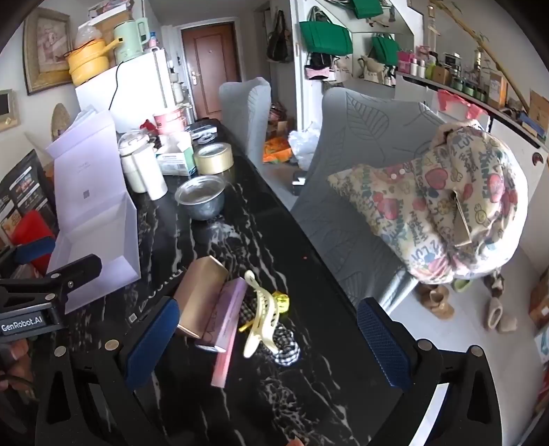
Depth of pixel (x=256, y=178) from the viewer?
50.0cm.
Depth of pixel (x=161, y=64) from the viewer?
73.7cm.
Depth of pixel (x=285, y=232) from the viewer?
36.1cm.
